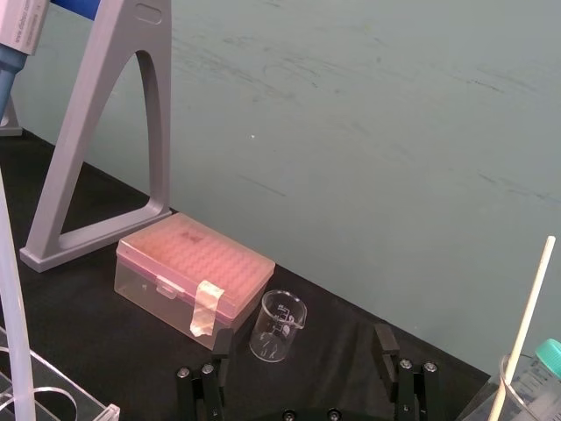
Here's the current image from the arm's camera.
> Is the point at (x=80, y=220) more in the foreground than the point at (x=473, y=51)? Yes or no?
yes
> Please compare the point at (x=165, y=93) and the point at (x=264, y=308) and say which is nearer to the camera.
the point at (x=264, y=308)
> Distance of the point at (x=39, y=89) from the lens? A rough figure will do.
about 0.85 m
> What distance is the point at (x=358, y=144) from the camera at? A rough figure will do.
about 0.62 m
